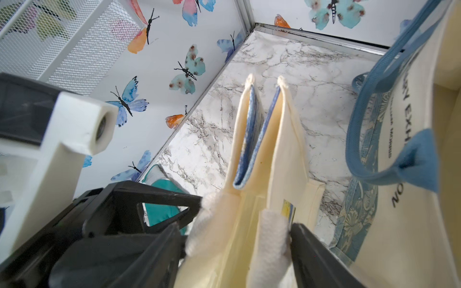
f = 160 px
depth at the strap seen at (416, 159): 0.10 m
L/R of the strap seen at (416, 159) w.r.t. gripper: Right
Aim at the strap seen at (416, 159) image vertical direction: Up
